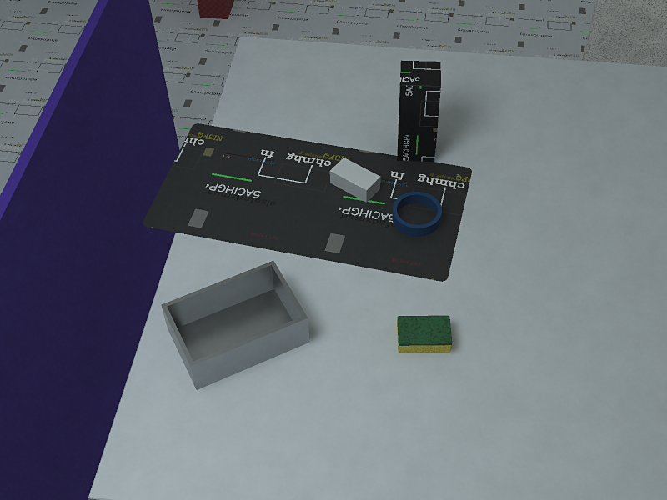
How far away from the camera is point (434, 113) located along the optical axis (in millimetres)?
1758

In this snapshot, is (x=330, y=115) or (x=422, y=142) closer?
(x=422, y=142)

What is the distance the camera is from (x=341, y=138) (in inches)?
74.95

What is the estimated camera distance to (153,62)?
7.136ft

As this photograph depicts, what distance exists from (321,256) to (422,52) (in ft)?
2.026

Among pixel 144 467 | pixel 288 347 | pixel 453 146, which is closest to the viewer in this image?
pixel 144 467

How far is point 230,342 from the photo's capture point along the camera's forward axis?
1587 mm

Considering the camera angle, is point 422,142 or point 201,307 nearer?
point 201,307

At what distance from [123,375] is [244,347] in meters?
0.758

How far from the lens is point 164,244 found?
2.401m

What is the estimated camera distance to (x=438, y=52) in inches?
81.64

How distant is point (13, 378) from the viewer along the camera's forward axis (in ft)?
5.221

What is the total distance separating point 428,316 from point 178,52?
1.917 m

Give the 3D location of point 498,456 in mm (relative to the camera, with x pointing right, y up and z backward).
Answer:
(253, -318, -1444)

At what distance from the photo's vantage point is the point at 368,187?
176.6 centimetres

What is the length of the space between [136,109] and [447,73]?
0.690 meters

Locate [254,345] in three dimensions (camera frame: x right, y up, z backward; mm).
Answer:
(-127, -154, -1519)

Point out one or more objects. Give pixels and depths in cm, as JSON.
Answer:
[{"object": "bin", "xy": [234, 322], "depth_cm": 161.3}, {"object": "block", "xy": [355, 179], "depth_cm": 178.1}]
